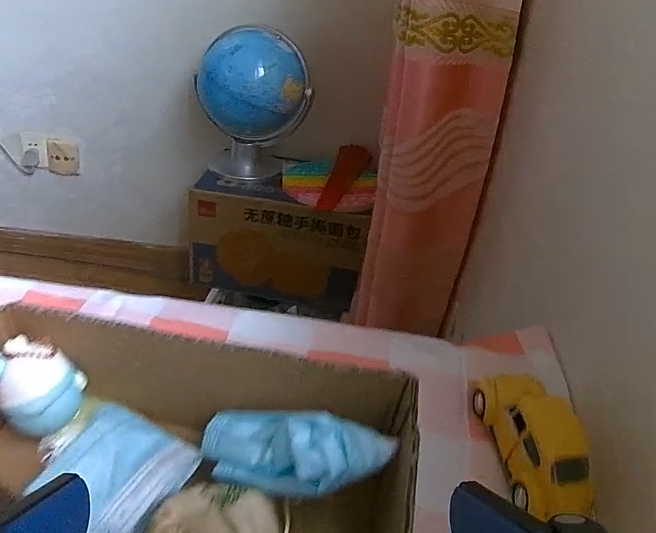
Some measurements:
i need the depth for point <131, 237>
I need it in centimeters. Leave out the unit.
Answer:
131.8
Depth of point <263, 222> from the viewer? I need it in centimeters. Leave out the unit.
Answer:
98.4
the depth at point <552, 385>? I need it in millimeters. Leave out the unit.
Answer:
382
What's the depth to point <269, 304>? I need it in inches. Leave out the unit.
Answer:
42.8
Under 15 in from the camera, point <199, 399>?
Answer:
yep
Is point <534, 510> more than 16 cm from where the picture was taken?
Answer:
yep
